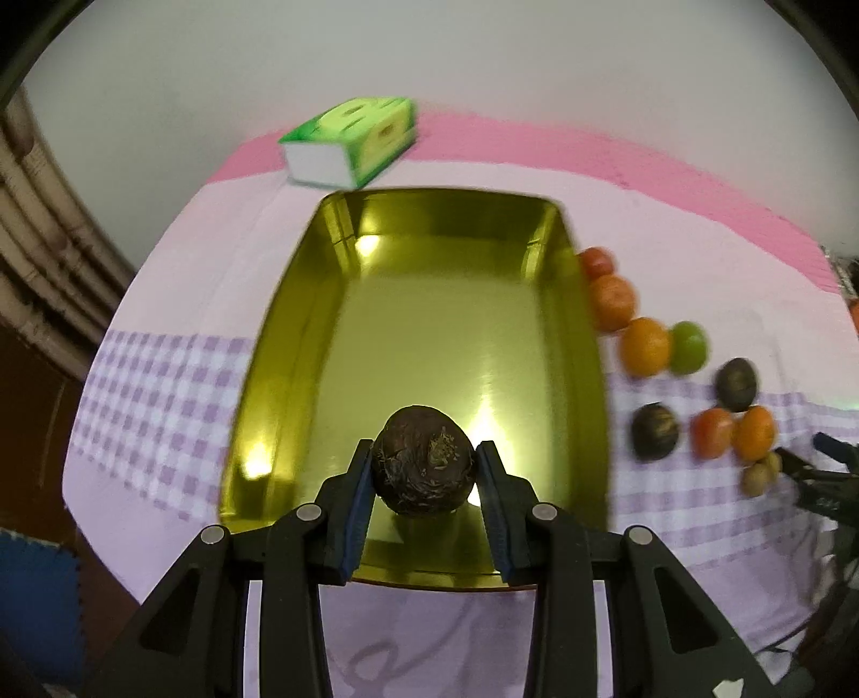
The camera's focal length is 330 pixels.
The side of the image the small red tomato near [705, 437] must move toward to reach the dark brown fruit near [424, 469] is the left.
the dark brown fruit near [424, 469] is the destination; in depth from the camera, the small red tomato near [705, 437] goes closer
